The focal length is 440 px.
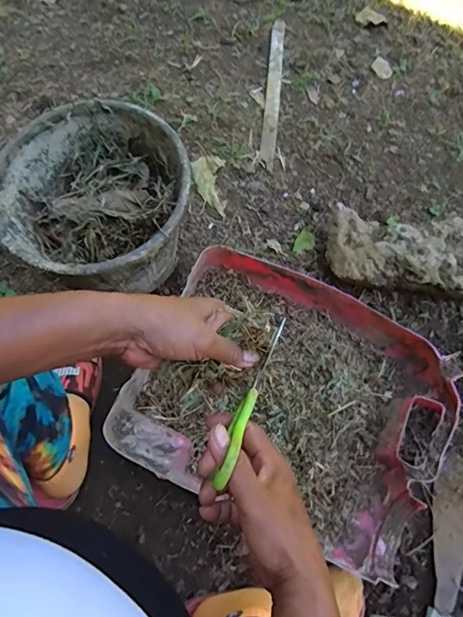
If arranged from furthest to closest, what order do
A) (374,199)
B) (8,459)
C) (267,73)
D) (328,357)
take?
(267,73) → (374,199) → (328,357) → (8,459)

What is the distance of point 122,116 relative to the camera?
0.64m

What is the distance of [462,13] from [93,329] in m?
1.29

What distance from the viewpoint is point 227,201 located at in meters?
0.84

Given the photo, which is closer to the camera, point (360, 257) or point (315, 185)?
point (360, 257)

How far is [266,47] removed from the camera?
3.406 feet

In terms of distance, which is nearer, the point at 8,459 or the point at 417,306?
the point at 8,459

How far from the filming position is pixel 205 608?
0.56m

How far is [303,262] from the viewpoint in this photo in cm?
79.5

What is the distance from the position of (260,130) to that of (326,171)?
163 mm

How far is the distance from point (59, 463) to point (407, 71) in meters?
1.09

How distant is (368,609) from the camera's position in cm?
60.4

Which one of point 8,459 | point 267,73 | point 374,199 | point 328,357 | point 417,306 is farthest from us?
point 267,73

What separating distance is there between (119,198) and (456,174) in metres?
0.69

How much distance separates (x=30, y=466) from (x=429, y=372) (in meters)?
0.58

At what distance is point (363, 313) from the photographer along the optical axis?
68.5 centimetres

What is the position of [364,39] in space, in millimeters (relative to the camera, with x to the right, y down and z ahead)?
(326, -660, 1086)

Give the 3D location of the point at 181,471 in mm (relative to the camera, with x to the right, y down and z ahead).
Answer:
(-68, 222, 602)

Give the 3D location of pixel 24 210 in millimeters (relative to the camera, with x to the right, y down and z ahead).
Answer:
(-303, -144, 649)

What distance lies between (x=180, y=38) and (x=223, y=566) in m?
1.09

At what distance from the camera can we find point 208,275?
737 mm

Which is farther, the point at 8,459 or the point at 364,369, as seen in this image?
the point at 364,369

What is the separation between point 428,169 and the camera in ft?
2.99
